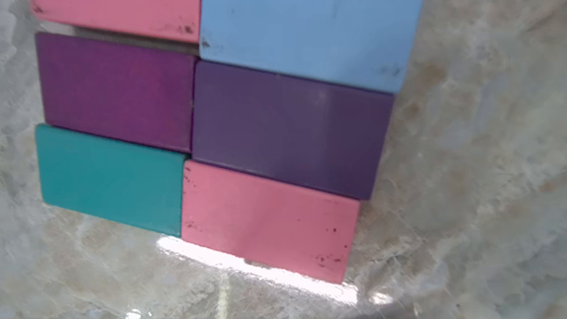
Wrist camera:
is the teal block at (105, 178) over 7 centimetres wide no
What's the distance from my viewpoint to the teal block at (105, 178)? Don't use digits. eleven centimetres
